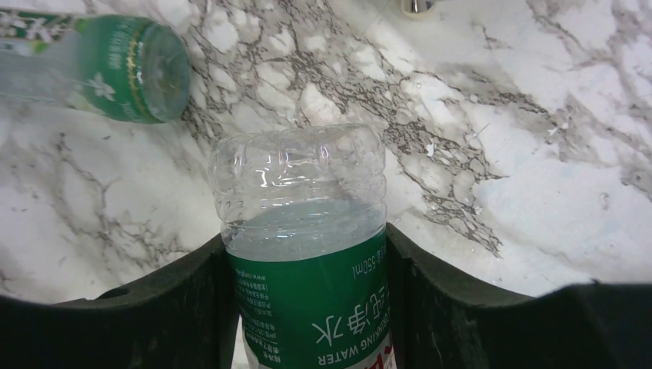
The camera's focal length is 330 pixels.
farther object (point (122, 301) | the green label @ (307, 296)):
the green label @ (307, 296)
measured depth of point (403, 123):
23.9 centimeters
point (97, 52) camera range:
18.2 centimeters
